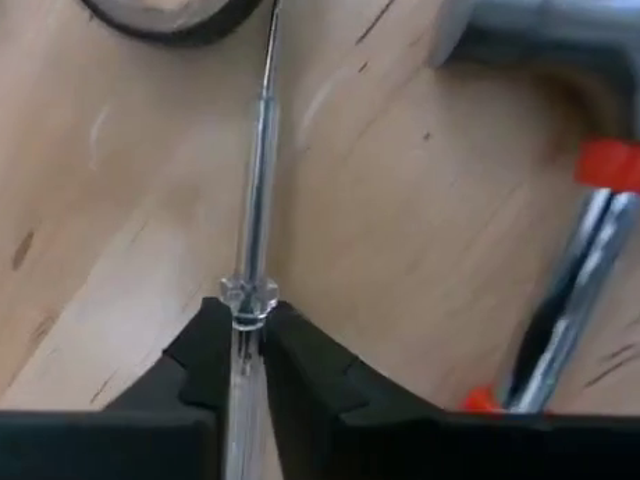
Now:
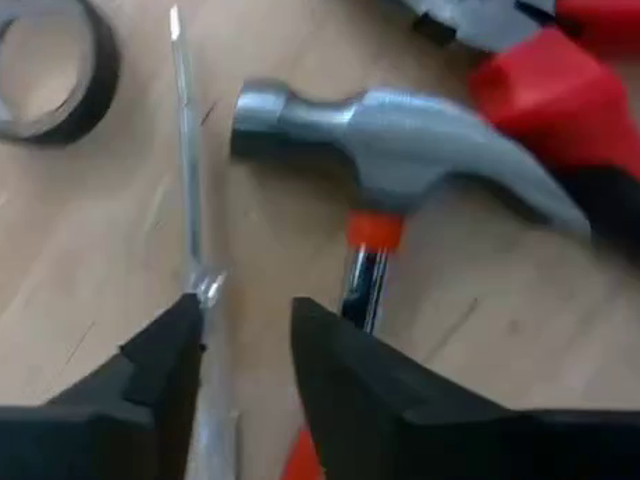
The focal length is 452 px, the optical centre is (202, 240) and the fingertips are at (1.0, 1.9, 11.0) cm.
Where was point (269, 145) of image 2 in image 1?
[512, 47]
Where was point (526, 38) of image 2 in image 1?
out of view
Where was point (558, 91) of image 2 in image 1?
out of view
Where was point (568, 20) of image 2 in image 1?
out of view
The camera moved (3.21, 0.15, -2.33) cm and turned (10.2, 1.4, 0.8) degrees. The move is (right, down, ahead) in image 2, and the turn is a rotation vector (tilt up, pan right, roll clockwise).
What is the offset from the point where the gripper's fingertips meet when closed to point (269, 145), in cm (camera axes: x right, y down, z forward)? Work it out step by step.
In image 1: (512, 47)
Lens distortion: small
Without the rotation = (512, 47) rotated by (-10.2, -1.4, -0.8) degrees = (477, 135)
Parallax in x = 477 - 269 = 208 px
Pixels from centre = 477 - 202 = 275 px
Depth = (focal length * move right - pixels from centre * move ahead) / parallax = (452 * 3.21 - 275 * (-2.33)) / 208 = (1450.92 - (-640.75)) / 208 = 2091.67 / 208 = 10.1 cm
Right of the camera = (x - centre x) * depth / focal length = (269 - 202) * 10.1 / 452 = 1.5 cm
Down from the camera = (y - centre y) * depth / focal length = (145 - 240) * 10.1 / 452 = -2.1 cm
From the fingertips = (right, down, depth) - fingertips = (1.5, -2.1, 10.1) - (1.0, 1.9, 11.0) = (0.5, -4.0, -0.9) cm
Would closing now pinch that exact spot? no
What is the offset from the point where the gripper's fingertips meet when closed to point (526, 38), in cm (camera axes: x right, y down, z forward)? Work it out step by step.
In image 1: out of view, so can't triangulate
Depth by eye ~ 9.5 cm
Right of the camera = (x - centre x) * depth / focal length = (526 - 202) * 9.5 / 452 = 6.8 cm
Down from the camera = (y - centre y) * depth / focal length = (38 - 240) * 9.5 / 452 = -4.2 cm
From the fingertips = (right, down, depth) - fingertips = (6.8, -4.2, 9.5) - (1.0, 1.9, 11.0) = (5.8, -6.1, -1.5) cm
Would closing now pinch that exact spot? no
